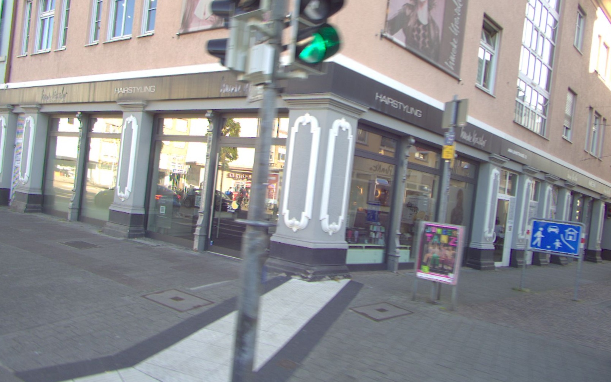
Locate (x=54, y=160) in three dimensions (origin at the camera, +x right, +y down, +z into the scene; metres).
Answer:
(-8.06, -0.94, 12.12)

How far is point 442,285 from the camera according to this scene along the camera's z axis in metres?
6.33

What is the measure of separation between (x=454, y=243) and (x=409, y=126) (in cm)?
328

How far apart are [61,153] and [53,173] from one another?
105 cm

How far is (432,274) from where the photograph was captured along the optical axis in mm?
5935

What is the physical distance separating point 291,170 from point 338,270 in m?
1.97

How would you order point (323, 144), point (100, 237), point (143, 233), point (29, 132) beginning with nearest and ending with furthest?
point (323, 144)
point (100, 237)
point (143, 233)
point (29, 132)

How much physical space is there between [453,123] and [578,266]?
13.2 m

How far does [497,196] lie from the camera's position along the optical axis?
1106 centimetres

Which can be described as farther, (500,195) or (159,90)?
(500,195)

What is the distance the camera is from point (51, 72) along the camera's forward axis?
37.5ft

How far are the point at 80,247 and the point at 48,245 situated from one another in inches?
21.2

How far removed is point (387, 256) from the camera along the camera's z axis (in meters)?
8.51

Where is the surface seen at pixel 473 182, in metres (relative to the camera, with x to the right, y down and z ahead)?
(4.99, -0.23, 11.17)

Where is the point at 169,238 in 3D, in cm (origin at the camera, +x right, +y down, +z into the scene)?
(-324, 109, 889)

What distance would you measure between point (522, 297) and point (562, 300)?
997 mm

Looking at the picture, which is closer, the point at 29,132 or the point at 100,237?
the point at 100,237

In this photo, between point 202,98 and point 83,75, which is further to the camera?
point 83,75

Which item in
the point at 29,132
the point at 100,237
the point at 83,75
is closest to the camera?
the point at 100,237

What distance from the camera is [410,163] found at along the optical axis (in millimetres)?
8892

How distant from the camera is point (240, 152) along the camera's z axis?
1235 centimetres

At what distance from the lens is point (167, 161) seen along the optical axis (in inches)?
362

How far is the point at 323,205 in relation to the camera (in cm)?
674
